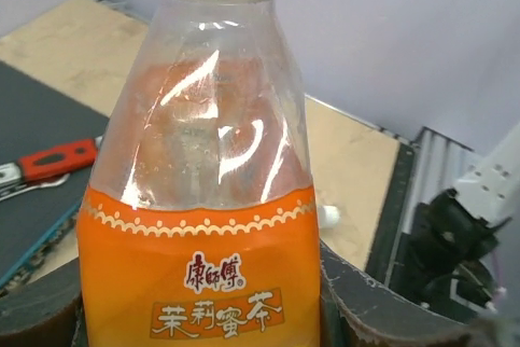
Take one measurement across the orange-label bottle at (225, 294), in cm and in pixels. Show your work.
True size ≈ 4.2 cm
Opposite edges: (84, 295), (318, 294)
Size in the image = √((318 - 84)² + (295 - 294)²) = 234 px
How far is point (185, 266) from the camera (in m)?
0.076
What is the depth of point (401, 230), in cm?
70.5
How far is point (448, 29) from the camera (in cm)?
75.4
